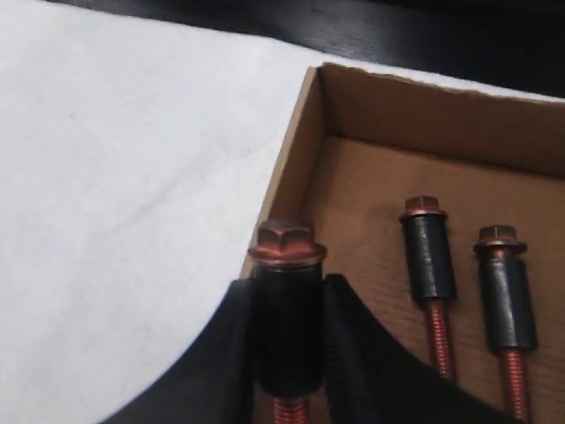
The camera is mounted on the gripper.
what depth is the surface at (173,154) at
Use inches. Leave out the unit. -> 10.1
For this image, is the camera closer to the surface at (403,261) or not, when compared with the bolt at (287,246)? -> no
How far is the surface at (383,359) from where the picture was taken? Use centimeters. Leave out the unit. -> 8.3
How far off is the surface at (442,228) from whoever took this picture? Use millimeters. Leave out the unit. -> 201
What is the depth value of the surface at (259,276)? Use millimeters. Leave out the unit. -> 112
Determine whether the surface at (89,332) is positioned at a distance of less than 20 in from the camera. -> yes
